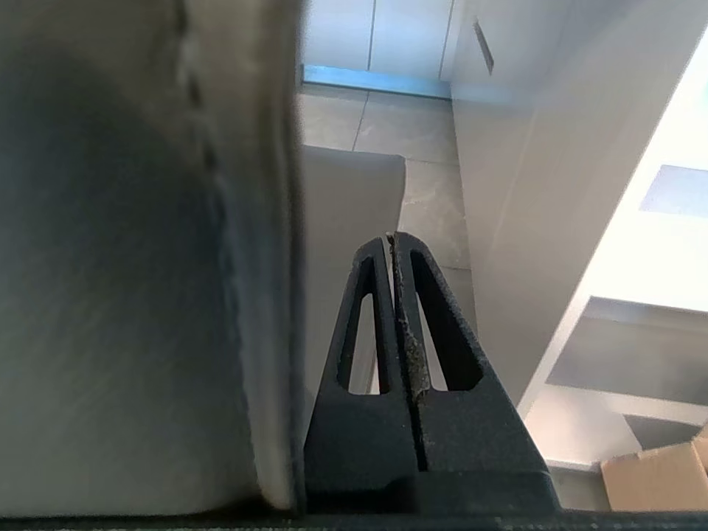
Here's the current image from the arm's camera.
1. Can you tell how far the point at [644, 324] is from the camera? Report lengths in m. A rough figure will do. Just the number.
0.93
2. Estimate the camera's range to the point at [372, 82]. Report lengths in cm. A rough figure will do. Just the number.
206
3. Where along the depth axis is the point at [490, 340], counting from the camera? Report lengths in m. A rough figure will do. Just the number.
0.78
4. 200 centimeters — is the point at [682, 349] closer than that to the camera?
Yes
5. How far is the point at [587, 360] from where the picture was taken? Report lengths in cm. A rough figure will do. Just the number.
87
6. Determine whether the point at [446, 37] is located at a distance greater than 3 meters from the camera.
No
